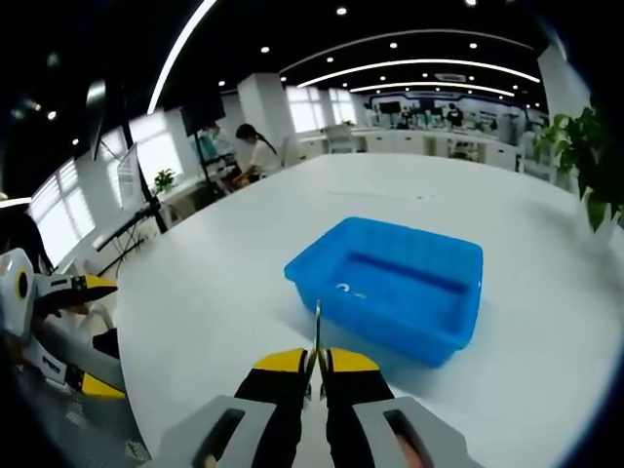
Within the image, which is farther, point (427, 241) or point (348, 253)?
point (348, 253)

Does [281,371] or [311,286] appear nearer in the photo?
[281,371]

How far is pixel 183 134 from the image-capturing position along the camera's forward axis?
3224 millimetres

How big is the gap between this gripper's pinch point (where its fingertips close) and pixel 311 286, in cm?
5.5

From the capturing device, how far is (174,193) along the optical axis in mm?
1744

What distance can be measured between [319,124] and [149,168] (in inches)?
177.51

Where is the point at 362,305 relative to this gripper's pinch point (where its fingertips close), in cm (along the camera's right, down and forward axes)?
(3.0, -2.2, 1.5)

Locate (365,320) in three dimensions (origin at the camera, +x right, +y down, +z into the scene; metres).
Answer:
(0.039, 0.055, 0.150)

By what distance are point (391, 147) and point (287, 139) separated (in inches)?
50.68

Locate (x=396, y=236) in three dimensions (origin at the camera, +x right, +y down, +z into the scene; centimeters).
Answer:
(9.1, -1.5, 21.7)

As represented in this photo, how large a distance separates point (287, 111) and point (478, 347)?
15.702 ft

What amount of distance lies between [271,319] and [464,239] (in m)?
0.287

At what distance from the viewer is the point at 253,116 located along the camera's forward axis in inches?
138.43

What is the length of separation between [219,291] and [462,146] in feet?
14.549

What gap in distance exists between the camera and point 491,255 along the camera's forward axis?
206mm

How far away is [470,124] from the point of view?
10.131 ft

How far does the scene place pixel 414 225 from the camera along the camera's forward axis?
304 mm

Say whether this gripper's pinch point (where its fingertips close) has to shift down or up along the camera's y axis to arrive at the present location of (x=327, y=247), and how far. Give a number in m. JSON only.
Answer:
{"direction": "up", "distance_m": 0.064}

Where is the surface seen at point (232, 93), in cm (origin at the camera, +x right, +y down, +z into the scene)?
(-195.3, -373.6, 358.2)

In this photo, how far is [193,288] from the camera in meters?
0.281

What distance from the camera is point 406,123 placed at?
162.84 inches

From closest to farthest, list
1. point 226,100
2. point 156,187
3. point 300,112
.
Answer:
1. point 156,187
2. point 226,100
3. point 300,112

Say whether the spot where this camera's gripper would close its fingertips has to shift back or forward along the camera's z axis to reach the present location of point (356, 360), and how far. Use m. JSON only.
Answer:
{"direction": "back", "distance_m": 0.037}

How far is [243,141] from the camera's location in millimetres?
1904

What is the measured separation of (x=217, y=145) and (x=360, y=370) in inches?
76.70

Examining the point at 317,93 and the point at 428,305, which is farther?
the point at 317,93

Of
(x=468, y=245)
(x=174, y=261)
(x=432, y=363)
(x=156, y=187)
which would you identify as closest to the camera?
(x=432, y=363)
